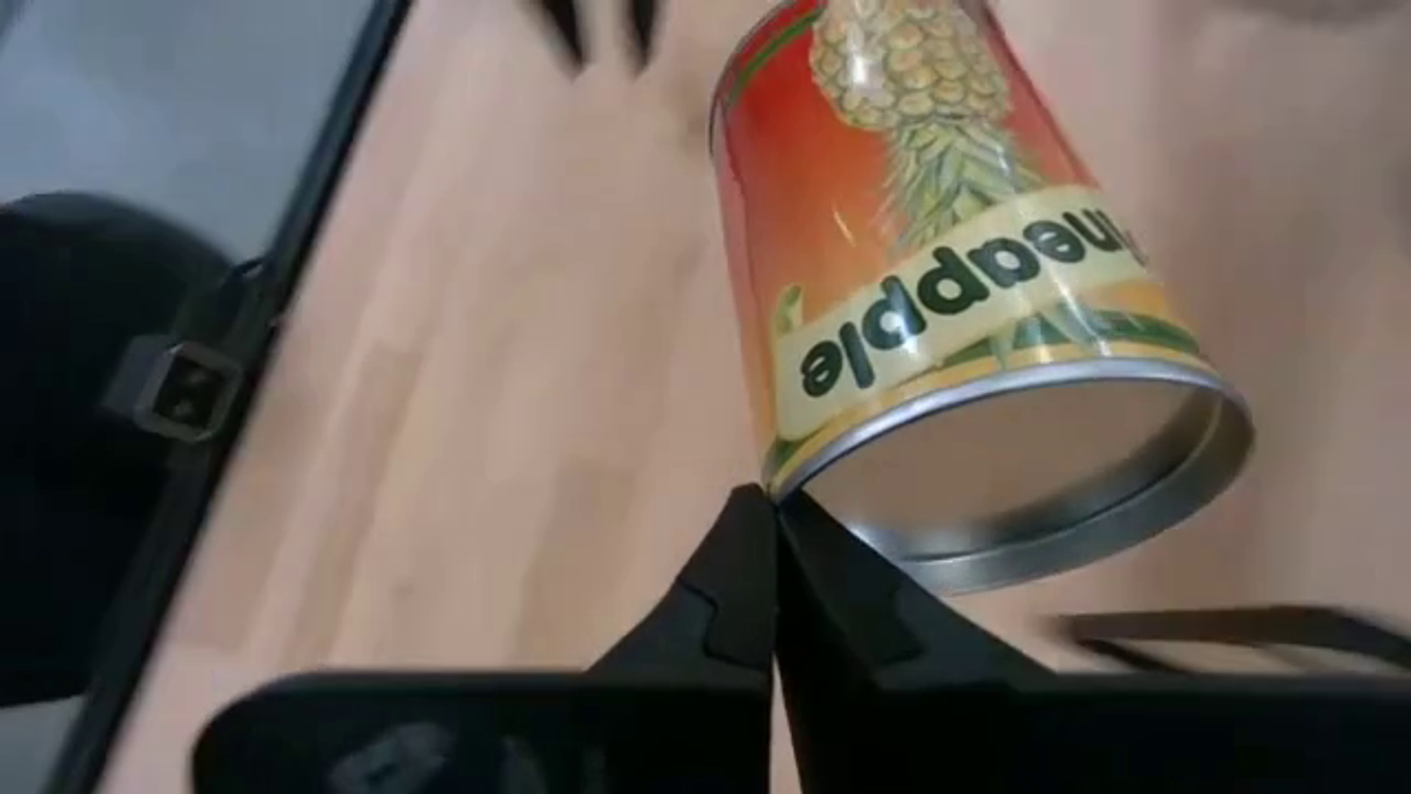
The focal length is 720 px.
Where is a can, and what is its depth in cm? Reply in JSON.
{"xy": [1054, 378], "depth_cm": 8.3}
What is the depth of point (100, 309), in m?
0.52
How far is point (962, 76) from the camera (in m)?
0.11
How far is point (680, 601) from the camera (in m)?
0.07
